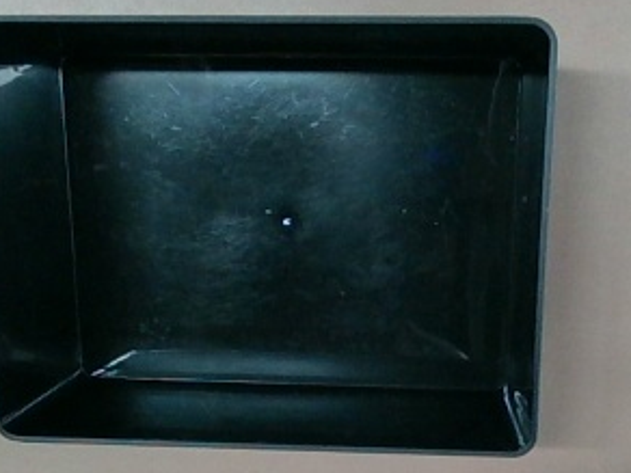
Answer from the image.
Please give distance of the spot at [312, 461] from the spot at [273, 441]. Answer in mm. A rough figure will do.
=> 112mm
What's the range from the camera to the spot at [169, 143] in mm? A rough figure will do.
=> 576mm
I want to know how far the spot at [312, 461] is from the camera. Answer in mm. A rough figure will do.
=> 585mm
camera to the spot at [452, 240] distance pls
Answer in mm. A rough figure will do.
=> 552mm
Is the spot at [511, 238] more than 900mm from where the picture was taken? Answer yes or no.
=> no
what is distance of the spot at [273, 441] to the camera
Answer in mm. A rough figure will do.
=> 483mm
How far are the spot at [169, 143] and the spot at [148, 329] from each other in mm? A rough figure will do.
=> 129mm
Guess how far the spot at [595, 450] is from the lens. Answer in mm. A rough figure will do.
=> 551mm
